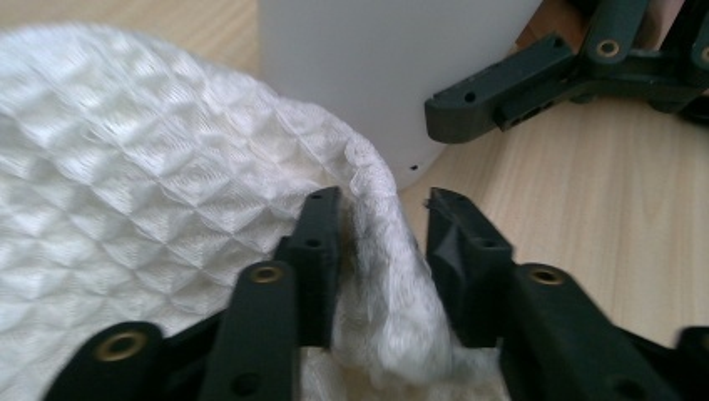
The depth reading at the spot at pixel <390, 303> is 7.8cm.
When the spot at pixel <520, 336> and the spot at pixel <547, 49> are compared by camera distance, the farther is the spot at pixel <547, 49>.
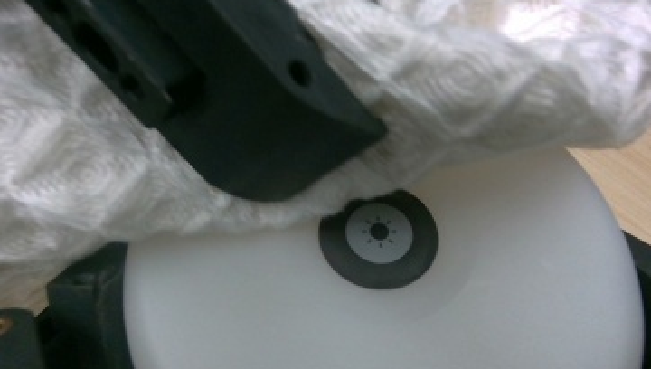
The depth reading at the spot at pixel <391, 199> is 6.6cm.
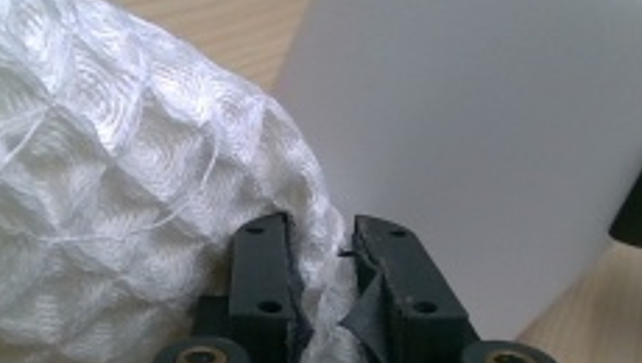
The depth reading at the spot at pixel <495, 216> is 11.3cm.
